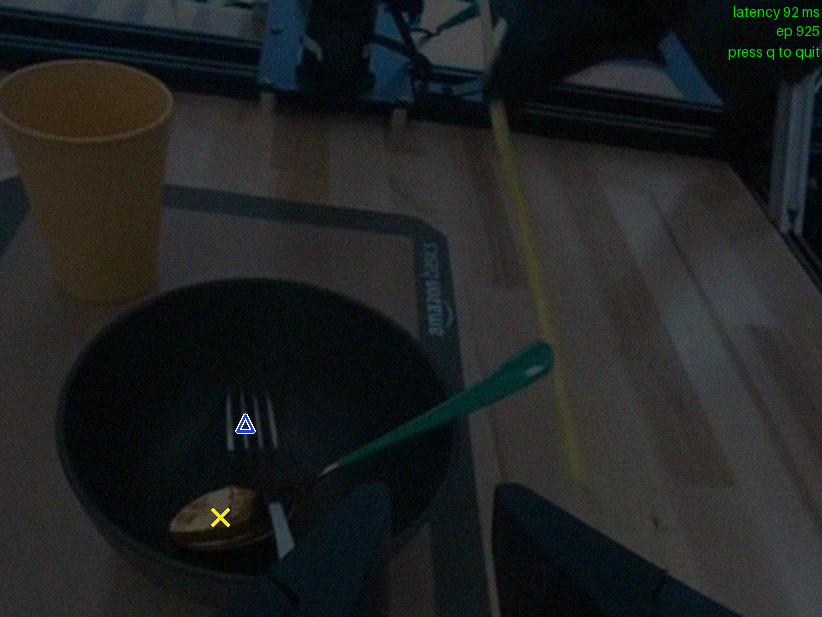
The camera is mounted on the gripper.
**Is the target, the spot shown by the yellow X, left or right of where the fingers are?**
Left, I think.

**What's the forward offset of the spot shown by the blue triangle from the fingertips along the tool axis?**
Roughly 221 mm ahead of the tips.

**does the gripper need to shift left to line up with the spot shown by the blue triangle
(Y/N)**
Y

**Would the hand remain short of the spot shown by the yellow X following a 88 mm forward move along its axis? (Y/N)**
Y

